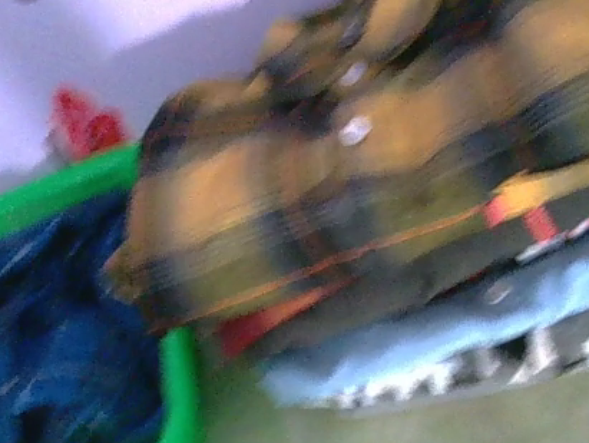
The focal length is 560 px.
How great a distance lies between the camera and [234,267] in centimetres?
30.0

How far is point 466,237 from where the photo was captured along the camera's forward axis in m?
0.29

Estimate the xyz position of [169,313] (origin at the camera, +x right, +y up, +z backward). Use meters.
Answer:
(-0.069, -0.051, -0.313)

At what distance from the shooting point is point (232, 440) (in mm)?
412

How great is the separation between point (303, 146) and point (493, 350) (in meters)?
0.17

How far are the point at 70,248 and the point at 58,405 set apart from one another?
16.7cm

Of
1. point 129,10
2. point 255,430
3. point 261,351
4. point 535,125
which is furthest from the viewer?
point 129,10

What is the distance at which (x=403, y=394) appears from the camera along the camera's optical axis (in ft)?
1.17

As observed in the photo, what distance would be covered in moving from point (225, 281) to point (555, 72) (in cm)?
19.1

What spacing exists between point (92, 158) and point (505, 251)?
42.0 cm

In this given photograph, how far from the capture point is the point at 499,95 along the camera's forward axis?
0.26 m

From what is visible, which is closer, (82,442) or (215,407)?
(82,442)

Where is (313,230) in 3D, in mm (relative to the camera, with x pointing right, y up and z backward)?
(10, -5, -285)

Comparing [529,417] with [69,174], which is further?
[69,174]

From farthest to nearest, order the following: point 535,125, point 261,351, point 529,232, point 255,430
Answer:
point 255,430 → point 261,351 → point 529,232 → point 535,125

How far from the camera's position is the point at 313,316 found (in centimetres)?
33.9

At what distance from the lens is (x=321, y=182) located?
0.29 m

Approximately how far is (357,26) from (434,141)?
0.15 metres

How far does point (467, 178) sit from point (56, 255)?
0.36 meters

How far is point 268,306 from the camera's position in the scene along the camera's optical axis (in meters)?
0.31

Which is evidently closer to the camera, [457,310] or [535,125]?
[535,125]

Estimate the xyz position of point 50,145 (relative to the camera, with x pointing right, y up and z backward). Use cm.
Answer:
(-23.9, 7.4, -57.4)

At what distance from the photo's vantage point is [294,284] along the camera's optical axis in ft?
0.98
